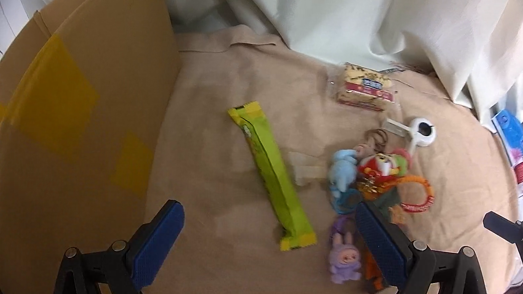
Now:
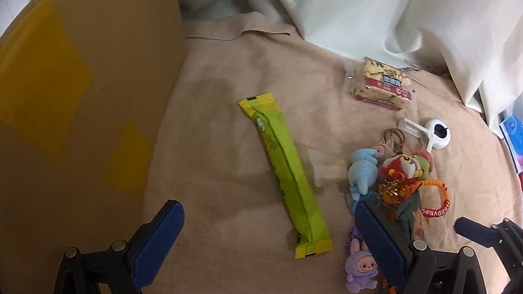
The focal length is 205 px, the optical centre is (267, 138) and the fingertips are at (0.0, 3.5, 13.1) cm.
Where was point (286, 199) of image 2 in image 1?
[271, 197]
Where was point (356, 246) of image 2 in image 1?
[338, 240]
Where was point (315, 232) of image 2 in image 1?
[297, 226]
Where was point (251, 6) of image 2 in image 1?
[238, 19]
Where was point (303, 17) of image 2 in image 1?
[287, 27]
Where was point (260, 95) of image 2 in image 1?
[247, 104]
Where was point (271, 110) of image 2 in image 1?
[257, 117]
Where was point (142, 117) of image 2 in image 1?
[142, 127]
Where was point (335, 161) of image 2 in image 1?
[316, 162]
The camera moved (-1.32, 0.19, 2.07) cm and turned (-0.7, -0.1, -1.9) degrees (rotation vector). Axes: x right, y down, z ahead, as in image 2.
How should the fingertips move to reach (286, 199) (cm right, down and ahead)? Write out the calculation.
Match in image 1: (271, 197)
Lens distortion: small
With the camera's turn undone = (271, 197) rotated by (0.7, 0.1, 1.9) degrees = (269, 194)
Shift in x = 269 - 286 = -17 px
Pixels from centre = 269 - 267 = 2 px
Depth = (focal length * move right - pixels from centre * move ahead) / shift = (205 * (-1.32) - 2 * 2.07) / (-17) = (-270.6 - 4.14) / (-17) = -274.74 / (-17) = 16.2 cm
Right of the camera: about 1.6 cm
Down from the camera: about 5.0 cm
From the fingertips = (right, down, depth) - fingertips = (1.6, 5.0, 16.2) - (0.0, 3.5, 13.1) = (1.6, 1.5, 3.1) cm
Between the fingers? no
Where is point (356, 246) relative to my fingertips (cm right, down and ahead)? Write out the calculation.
Match in image 1: (338, 240)
Lens distortion: too large to triangulate
Estimated depth: about 14.8 cm
Right of the camera: about 7.8 cm
Down from the camera: about 9.5 cm
From the fingertips = (right, down, depth) - fingertips = (7.8, 9.5, 14.8) - (0.0, 3.5, 13.1) = (7.8, 6.0, 1.7) cm
Between the fingers? no
